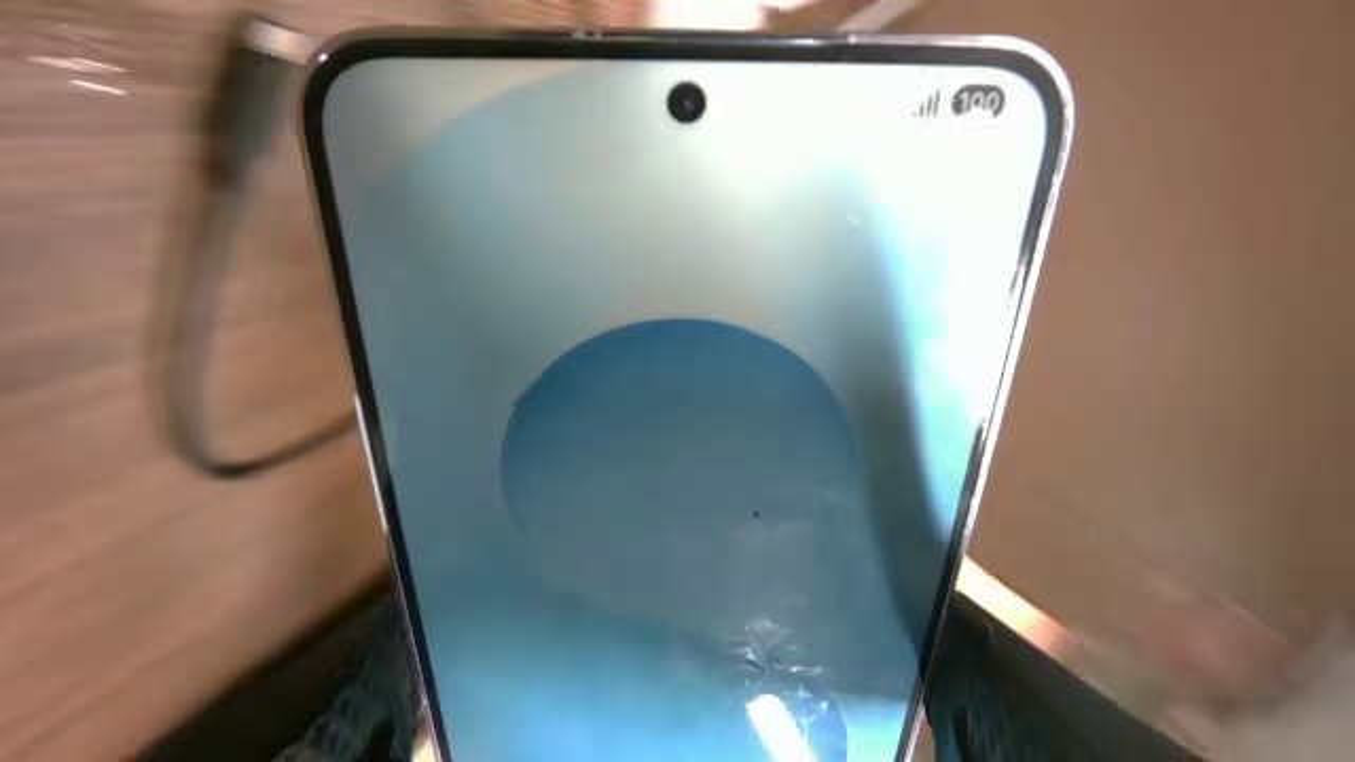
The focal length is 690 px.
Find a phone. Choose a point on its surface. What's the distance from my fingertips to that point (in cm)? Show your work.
Where the fingertips would meet: pixel (671, 626), depth: about 9.5 cm
Phone: pixel (684, 236), depth: about 6.6 cm
Ahead = object depth - fingertip depth = 6.6 - 9.5 = -2.9 cm
Right of the fingertips: about 0.2 cm
Down from the fingertips: about -4.8 cm
Distance = sqrt(ahead^2 + right^2 + down^2) = sqrt((-2.9)^2 + 0.2^2 + (-4.8)^2) = 5.6 cm
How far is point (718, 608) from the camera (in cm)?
8.7
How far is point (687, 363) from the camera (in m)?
0.072
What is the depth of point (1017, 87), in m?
0.060
